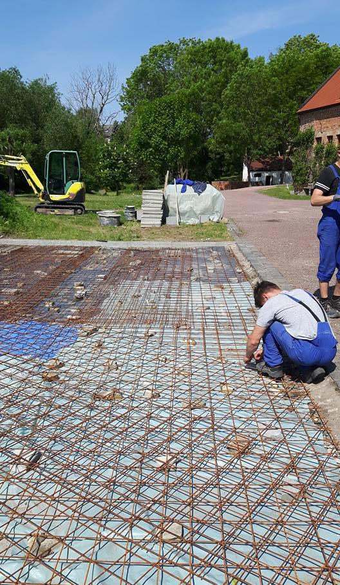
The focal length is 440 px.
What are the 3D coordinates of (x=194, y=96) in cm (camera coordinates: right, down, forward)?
(212, -1721, 3875)

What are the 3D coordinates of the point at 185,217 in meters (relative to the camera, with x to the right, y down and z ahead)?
(0.43, -2.07, 12.16)

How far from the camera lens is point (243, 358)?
3373 mm

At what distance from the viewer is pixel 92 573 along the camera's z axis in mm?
1676

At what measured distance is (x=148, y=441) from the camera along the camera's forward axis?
2412 mm

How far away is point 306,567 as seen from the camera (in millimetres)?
1623

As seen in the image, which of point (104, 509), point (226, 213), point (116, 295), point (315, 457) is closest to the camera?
point (104, 509)

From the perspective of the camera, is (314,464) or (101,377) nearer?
(314,464)

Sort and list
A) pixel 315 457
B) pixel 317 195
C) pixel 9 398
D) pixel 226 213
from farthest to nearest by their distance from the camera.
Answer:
pixel 226 213 → pixel 317 195 → pixel 9 398 → pixel 315 457

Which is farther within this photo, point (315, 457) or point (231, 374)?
point (231, 374)

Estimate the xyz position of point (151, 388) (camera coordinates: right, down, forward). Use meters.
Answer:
(-0.12, 0.65, 3.00)

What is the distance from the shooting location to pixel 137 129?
2759cm

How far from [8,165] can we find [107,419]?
43.4ft

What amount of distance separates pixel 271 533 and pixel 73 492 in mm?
868

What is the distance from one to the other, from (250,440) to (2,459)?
4.30ft

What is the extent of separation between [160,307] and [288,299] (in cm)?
209

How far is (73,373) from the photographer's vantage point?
10.6 feet

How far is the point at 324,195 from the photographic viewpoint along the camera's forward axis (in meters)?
3.98

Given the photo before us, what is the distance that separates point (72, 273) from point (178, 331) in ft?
8.59

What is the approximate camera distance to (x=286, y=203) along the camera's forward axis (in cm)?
1772

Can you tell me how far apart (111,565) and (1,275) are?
484 cm

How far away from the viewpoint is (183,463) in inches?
88.9
